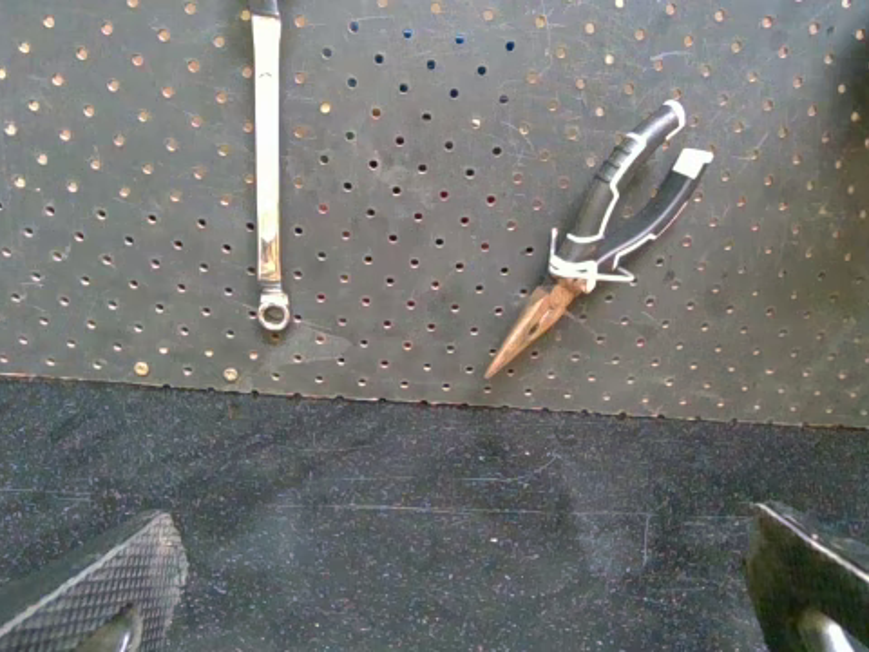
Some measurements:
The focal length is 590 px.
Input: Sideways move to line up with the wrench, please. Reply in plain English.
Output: 11.2 cm to the left or so.
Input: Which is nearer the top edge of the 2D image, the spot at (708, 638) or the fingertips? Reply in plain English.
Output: The fingertips are closer to the top edge than the spot at (708, 638).
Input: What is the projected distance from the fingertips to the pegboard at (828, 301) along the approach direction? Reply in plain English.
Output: 26.8 cm or so.
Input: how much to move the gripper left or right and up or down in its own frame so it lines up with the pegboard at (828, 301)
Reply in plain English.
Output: Move 22.9 cm to the right and 7.2 cm down.
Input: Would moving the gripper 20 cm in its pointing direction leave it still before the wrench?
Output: yep
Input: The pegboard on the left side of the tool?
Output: nope
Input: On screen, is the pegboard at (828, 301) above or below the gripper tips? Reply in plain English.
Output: The pegboard at (828, 301) appears above the gripper tips in the picture.
